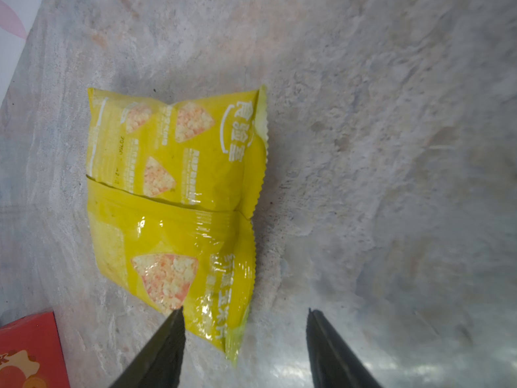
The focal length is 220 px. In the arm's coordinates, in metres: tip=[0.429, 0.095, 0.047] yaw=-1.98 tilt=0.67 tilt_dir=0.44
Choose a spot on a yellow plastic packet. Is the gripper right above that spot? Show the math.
Yellow plastic packet: pixel (176, 161)
Going straight down, the gripper lands at: (272, 293)
Gap right in the picture ≈ -0.033 m
Gap up in the picture ≈ 0.066 m
Picture right, in the arm's axes = (cos(yaw), sin(yaw)) = (cos(-1.98), sin(-1.98)) = (-0.398, -0.917)
Picture up, in the arm's axes = (-sin(yaw), cos(yaw)) = (0.917, -0.398)
Move = gap right × picture right + gap up × picture up = -0.033 × (-0.398, -0.917) + 0.066 × (0.917, -0.398) = (0.074, 0.004) m
Goal = tip + move = (0.429, 0.095) + (0.074, 0.004) = (0.503, 0.099) m
Distance to move = √(0.074² + 0.004²) = 0.074 m
Lined up (within 0.02 m)? 0.074 ≥ 0.02, so no
